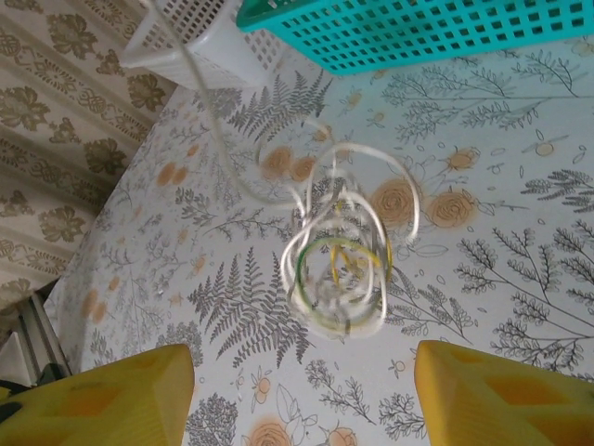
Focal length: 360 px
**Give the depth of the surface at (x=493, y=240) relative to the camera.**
It's roughly 215 mm from the lens.

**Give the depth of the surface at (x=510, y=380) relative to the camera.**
It's roughly 72 mm from the lens.

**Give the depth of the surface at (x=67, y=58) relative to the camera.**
It's roughly 578 mm from the lens.

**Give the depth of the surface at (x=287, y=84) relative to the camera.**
It's roughly 423 mm from the lens.

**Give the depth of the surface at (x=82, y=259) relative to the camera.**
It's roughly 558 mm from the lens.

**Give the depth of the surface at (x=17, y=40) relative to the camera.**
It's roughly 533 mm from the lens.

